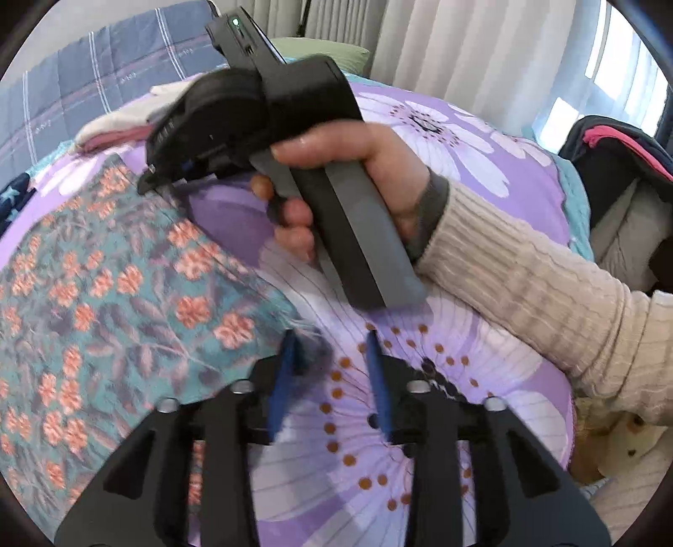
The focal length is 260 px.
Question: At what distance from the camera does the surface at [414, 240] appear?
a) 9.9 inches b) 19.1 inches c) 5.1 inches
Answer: c

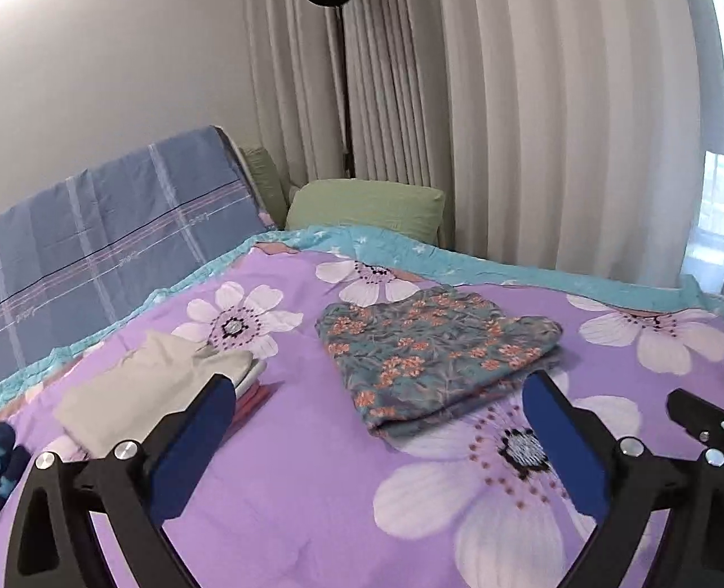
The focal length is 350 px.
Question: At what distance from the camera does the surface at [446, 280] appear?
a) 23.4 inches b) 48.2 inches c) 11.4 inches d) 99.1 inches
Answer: a

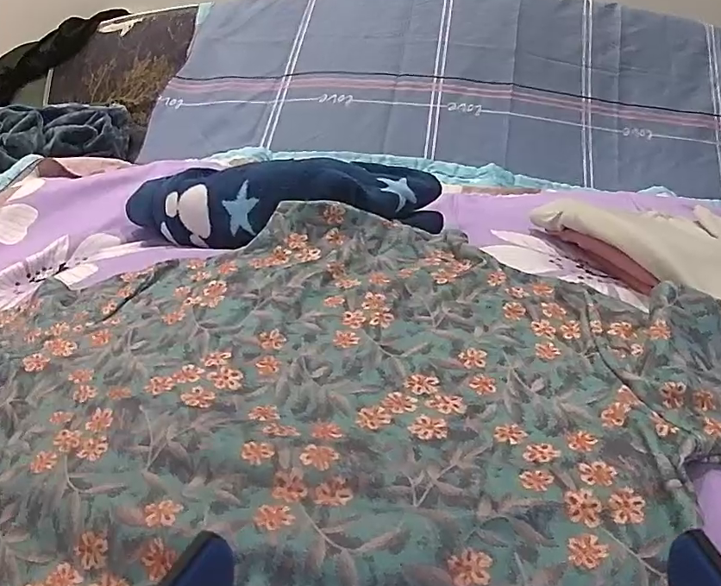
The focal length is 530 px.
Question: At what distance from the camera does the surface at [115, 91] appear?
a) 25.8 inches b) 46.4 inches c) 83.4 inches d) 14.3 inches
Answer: b

